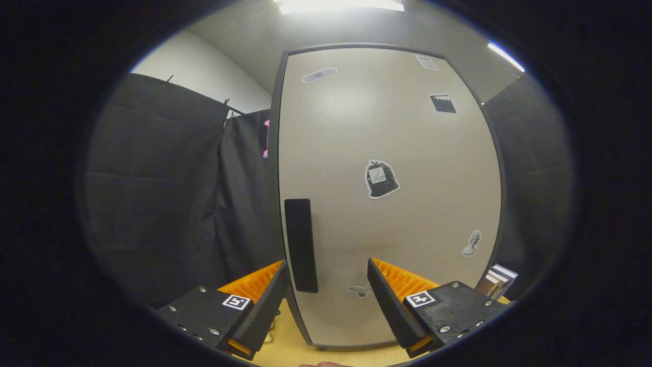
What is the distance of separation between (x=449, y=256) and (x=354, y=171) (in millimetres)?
203

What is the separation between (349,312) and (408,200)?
22.6 cm

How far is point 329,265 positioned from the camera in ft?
0.691

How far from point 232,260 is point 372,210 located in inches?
46.68

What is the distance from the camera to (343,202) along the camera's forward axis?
211 millimetres

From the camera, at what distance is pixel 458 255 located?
0.581 feet

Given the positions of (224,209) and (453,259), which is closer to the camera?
(453,259)

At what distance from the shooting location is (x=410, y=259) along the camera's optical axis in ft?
0.628

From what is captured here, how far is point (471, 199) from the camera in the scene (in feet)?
0.580

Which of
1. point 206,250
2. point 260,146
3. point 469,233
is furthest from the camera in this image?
point 260,146

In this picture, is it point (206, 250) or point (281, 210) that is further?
point (206, 250)

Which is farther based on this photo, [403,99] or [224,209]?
[224,209]

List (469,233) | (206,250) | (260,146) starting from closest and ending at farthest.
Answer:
(469,233), (206,250), (260,146)

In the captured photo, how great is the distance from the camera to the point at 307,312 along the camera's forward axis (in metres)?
0.213

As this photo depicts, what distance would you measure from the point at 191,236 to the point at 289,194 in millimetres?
1037

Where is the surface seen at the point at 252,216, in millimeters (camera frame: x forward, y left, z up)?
(1056, 534, -208)

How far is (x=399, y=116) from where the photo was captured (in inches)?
7.89

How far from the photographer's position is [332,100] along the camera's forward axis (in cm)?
21.9

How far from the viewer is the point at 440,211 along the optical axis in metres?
0.187

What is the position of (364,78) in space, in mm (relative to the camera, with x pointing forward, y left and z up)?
(211, -56, 210)

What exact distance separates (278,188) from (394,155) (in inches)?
6.49

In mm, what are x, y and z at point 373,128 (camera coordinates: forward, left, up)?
(207, -59, 95)

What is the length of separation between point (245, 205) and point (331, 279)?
1045 mm
